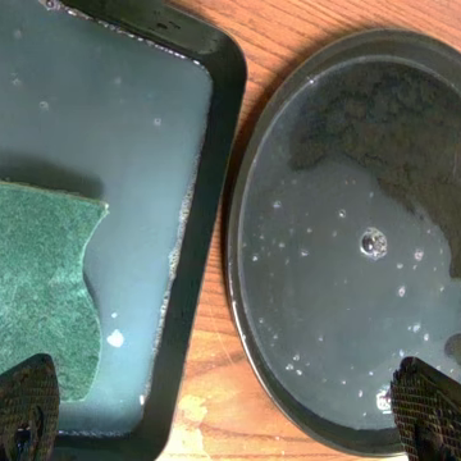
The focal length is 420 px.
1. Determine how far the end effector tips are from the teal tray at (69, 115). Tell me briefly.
The distance separating the teal tray at (69, 115) from the fingertips is 20.7 centimetres.
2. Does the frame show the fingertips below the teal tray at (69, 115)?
Yes.
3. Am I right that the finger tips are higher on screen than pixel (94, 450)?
Yes.
